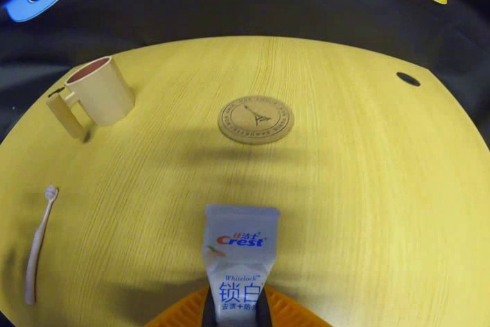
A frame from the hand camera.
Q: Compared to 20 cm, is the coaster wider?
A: no
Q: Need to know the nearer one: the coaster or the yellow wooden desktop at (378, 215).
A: yellow wooden desktop
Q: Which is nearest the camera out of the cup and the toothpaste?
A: toothpaste
